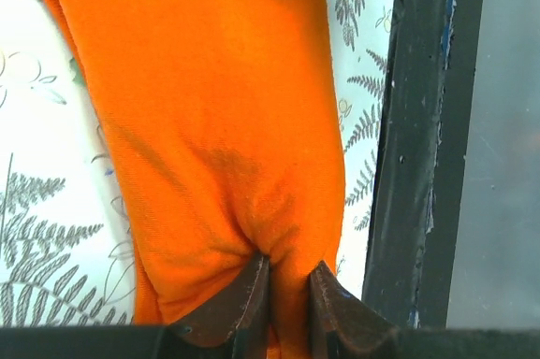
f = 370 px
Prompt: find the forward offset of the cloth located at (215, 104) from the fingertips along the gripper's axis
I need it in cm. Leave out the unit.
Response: 1.9

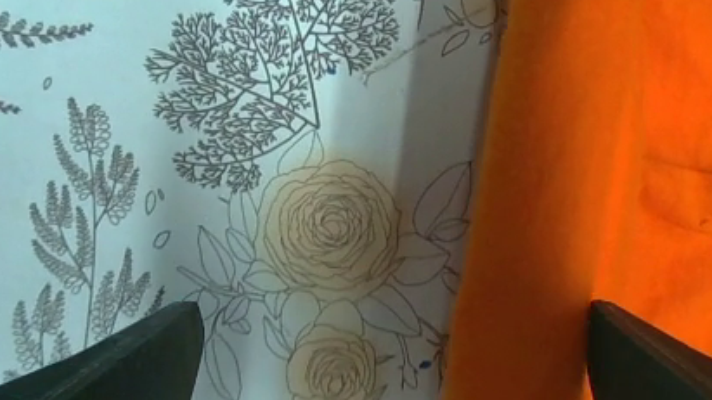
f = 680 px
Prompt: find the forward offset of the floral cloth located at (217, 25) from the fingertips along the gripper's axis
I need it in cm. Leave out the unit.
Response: 7.8

